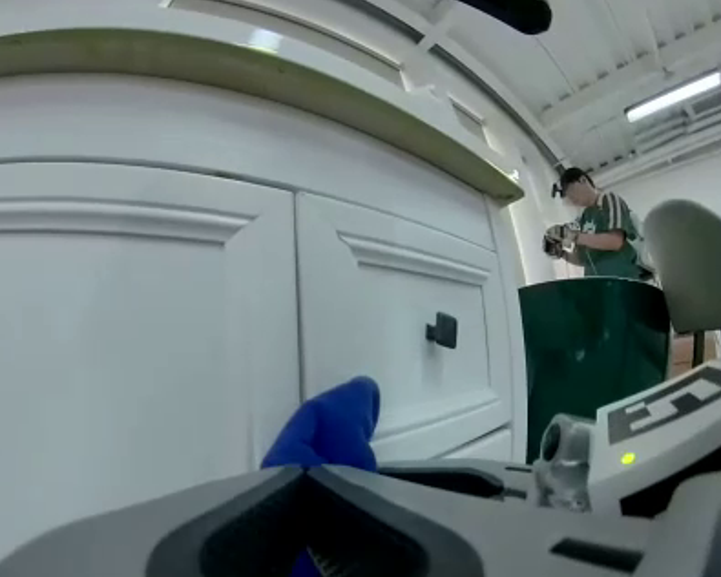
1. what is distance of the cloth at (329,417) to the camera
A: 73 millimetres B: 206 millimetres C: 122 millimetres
C
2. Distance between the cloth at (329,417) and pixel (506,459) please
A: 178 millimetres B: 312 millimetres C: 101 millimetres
B
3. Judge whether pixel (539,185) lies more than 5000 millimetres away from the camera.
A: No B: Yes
A
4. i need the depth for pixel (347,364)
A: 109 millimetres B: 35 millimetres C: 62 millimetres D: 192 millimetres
D
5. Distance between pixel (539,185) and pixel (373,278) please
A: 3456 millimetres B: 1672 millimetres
A
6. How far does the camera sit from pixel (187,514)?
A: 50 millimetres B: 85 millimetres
A
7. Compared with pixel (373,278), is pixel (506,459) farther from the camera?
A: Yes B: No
A
